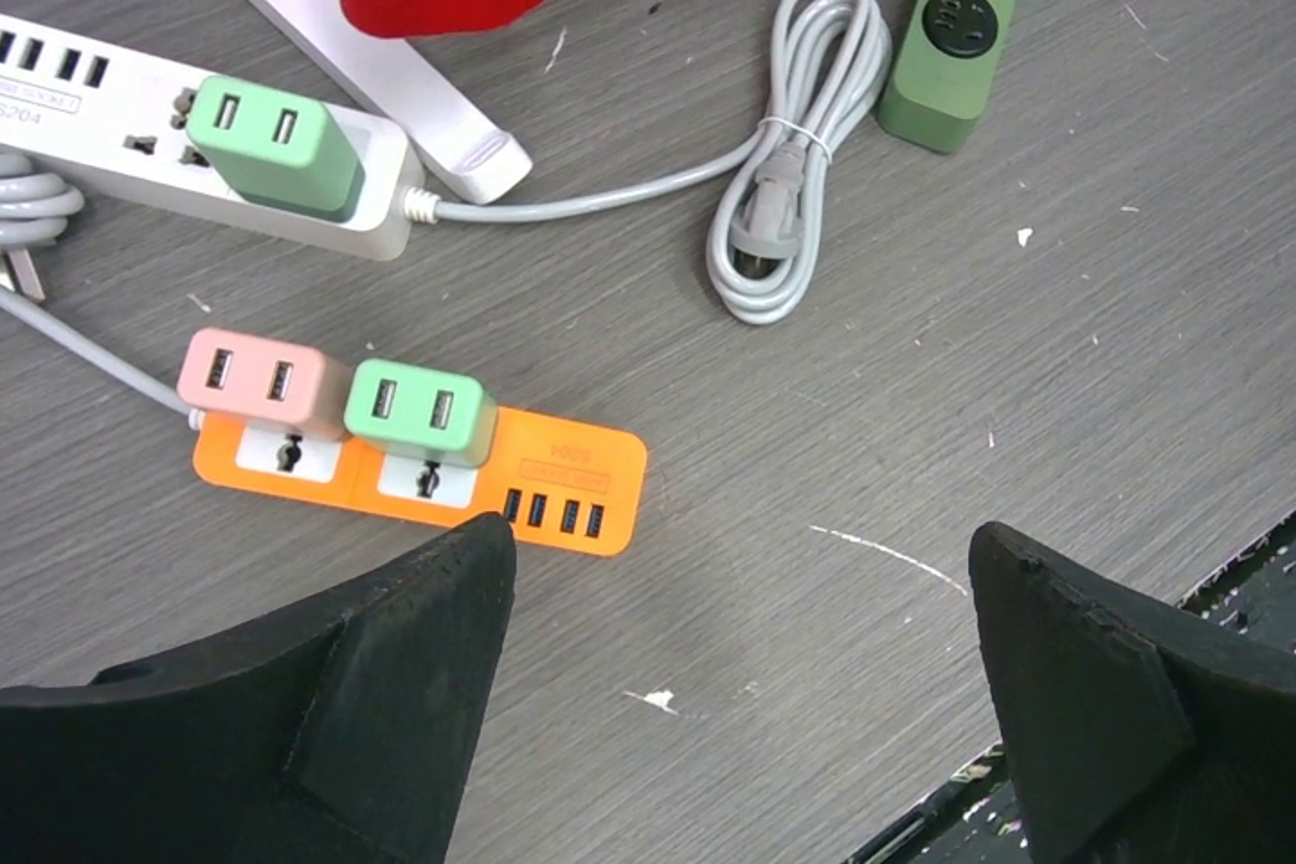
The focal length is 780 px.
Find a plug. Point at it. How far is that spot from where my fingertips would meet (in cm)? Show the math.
Where the fingertips would meet: at (739, 530), depth ~ 14.9 cm
Plug: at (420, 413), depth ~ 24.7 cm
Forward = object depth - fingertip depth = 24.7 - 14.9 = 9.8 cm
Right of the fingertips ~ -10.3 cm
Down from the fingertips ~ -2.5 cm
Total distance = sqrt(forward**2 + right**2 + down**2) = sqrt(9.8**2 + (-10.3)**2 + (-2.5)**2) = 14.4 cm
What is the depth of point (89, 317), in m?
0.300
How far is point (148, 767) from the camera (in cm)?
5.9
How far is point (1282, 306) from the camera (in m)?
0.410
